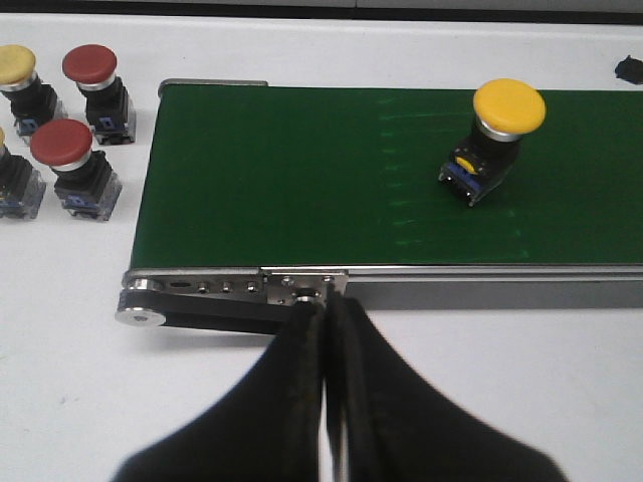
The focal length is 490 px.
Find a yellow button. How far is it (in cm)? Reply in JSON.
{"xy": [509, 105], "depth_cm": 27.0}
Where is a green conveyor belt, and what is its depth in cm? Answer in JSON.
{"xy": [268, 176], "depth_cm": 32.7}
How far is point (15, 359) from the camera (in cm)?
32.3
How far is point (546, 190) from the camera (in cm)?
33.2
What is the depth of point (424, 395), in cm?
7.6
